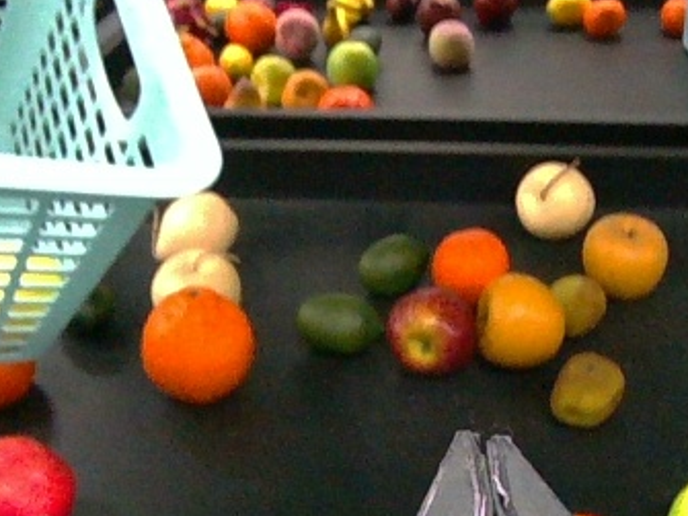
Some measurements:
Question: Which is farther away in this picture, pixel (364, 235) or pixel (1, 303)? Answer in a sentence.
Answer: Comparing pixel (1, 303) and pixel (364, 235), the more distant object is pixel (364, 235).

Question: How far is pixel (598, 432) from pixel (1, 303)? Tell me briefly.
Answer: The Euclidean distance from pixel (598, 432) to pixel (1, 303) measures 18.4 inches.

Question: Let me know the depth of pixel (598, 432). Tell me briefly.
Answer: Measured from the camera, pixel (598, 432) is 26.2 inches away.

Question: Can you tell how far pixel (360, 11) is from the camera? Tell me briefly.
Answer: Judging by eye, pixel (360, 11) is 67.5 inches from the camera.

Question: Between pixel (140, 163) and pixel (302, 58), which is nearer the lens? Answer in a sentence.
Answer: From the camera's viewpoint, the closer of pixel (302, 58) and pixel (140, 163) is pixel (140, 163).

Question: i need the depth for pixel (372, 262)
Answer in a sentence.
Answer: Seen from the camera, pixel (372, 262) lies at a depth of 33.3 inches.

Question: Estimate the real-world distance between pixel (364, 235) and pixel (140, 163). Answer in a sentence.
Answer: The segment joining pixel (364, 235) and pixel (140, 163) has a length of 21.4 inches.

